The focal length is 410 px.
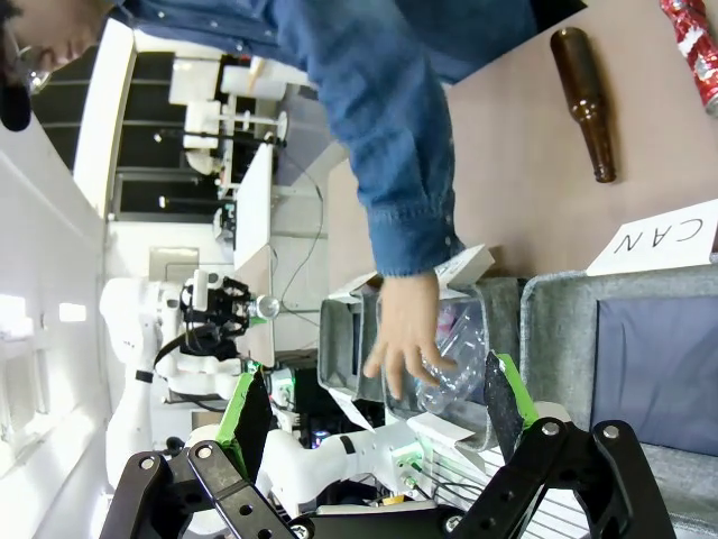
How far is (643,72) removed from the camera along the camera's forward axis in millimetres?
345

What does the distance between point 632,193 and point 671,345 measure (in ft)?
0.556

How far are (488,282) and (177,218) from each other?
438.3 cm

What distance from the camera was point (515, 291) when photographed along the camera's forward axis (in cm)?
48.6

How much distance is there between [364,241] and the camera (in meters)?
0.986

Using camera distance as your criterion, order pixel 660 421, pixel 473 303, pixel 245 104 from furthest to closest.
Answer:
pixel 245 104, pixel 473 303, pixel 660 421

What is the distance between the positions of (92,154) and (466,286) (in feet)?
15.024

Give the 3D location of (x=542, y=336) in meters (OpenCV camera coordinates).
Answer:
(0.196, 0.065, 0.417)

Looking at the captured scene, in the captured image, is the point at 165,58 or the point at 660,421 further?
the point at 165,58

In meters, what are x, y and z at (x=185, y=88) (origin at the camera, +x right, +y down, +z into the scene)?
(-2.006, -2.125, 3.938)

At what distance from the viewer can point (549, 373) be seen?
1.392ft

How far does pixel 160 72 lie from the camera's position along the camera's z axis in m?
4.065

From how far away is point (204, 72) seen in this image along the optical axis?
3.989 m

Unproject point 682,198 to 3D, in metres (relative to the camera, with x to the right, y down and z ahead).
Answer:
(0.323, -0.080, 0.318)

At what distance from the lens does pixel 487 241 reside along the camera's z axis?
0.598m

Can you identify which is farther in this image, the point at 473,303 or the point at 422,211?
the point at 473,303

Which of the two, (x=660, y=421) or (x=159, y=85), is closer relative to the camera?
(x=660, y=421)

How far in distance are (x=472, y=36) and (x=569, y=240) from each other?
1.162ft

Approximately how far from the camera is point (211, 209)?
4323mm

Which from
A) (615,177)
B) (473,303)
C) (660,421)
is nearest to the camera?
(660,421)

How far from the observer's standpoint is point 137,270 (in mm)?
4050

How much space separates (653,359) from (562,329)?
0.115 meters

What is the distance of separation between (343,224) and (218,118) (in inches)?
133.44
